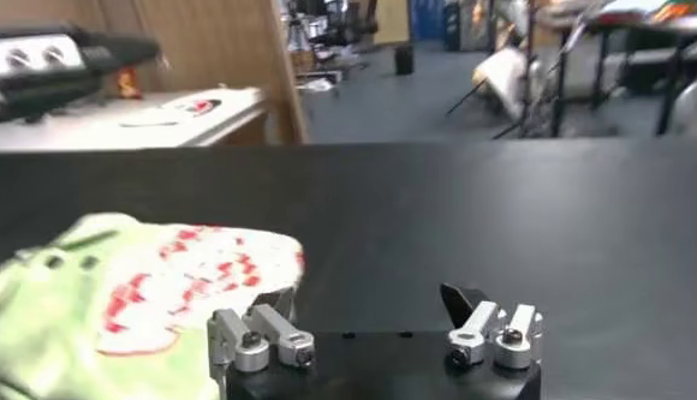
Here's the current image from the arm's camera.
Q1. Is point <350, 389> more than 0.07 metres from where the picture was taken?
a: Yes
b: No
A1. a: Yes

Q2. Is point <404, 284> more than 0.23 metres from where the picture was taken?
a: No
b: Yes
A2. b: Yes

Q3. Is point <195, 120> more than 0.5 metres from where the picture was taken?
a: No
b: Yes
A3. b: Yes

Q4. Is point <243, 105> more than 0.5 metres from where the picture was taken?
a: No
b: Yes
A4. b: Yes

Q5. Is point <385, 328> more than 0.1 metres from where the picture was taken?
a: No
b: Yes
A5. b: Yes

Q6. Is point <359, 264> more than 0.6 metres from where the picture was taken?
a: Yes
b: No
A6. b: No

